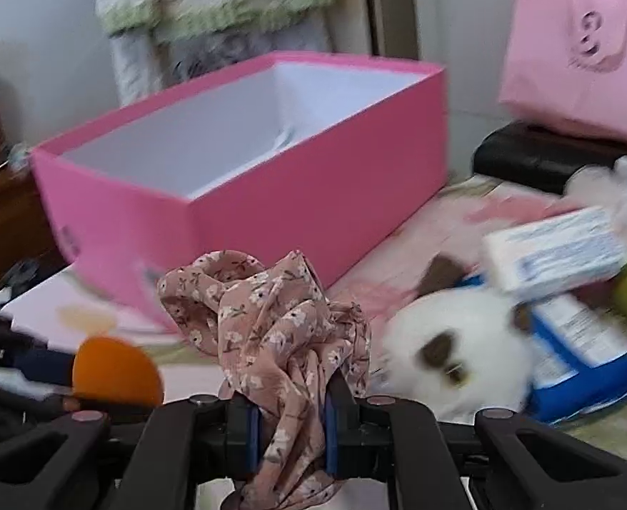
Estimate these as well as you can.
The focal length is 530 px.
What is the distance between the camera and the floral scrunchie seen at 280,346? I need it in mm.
Somewhere near 114 millimetres.

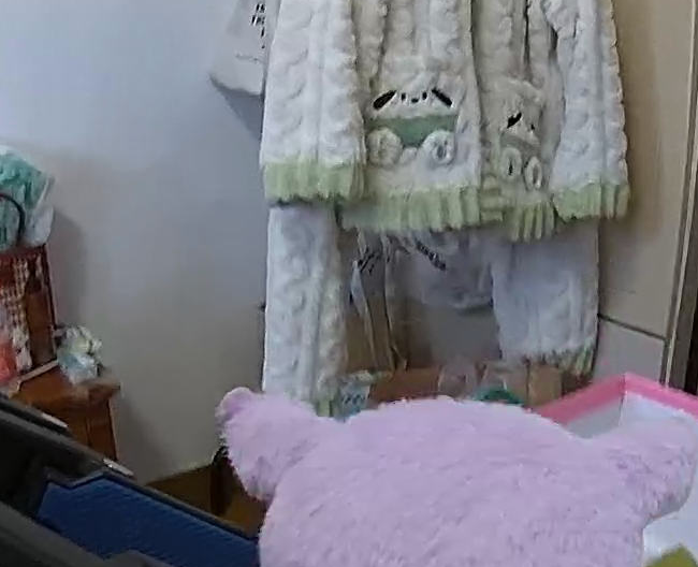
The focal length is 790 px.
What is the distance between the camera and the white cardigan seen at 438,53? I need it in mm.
Somewhere near 1025 millimetres.

